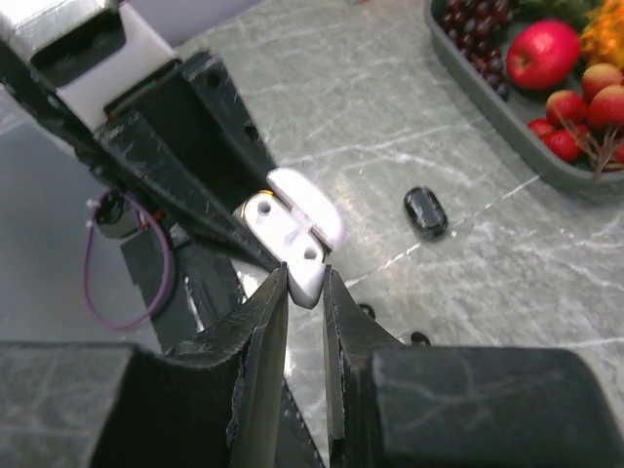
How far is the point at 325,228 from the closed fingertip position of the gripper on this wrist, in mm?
44

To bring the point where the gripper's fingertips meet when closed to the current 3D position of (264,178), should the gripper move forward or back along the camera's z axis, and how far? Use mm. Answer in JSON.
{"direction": "forward", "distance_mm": 64}

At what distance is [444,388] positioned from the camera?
1.24 inches

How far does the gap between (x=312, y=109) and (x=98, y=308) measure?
0.395 metres

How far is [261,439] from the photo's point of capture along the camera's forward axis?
80 mm

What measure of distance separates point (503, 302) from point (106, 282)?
0.491m

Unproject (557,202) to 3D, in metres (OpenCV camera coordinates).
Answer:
(0.284, -0.035, 0.453)

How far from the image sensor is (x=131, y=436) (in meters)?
0.034

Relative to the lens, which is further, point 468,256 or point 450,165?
point 450,165

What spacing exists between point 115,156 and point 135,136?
0.043ft

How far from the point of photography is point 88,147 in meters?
0.304

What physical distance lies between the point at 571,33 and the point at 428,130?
19.4cm

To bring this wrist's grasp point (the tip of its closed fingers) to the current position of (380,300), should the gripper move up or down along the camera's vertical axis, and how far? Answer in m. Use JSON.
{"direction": "down", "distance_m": 0.061}

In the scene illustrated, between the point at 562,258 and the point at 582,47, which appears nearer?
the point at 562,258

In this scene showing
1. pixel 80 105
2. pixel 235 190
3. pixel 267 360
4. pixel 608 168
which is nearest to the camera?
pixel 267 360

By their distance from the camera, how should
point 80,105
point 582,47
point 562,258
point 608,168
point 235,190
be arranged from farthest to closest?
1. point 582,47
2. point 562,258
3. point 608,168
4. point 235,190
5. point 80,105

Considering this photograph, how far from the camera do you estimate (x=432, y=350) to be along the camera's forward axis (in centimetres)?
3.4

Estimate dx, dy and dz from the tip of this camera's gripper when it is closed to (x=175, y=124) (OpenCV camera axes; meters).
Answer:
(-0.074, -0.077, 0.060)

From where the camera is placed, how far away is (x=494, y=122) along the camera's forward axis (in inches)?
19.13

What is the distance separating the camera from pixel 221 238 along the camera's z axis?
222 millimetres

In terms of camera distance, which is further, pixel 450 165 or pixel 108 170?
pixel 450 165

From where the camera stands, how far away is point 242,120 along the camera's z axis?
0.690 ft

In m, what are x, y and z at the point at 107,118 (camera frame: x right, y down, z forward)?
(-0.110, -0.059, 0.197)

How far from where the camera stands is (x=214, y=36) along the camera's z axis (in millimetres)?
644

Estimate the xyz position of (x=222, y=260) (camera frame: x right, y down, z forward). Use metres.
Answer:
(-0.123, 0.037, 0.489)

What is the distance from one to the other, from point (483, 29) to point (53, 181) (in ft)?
2.132

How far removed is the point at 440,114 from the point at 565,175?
18.0cm
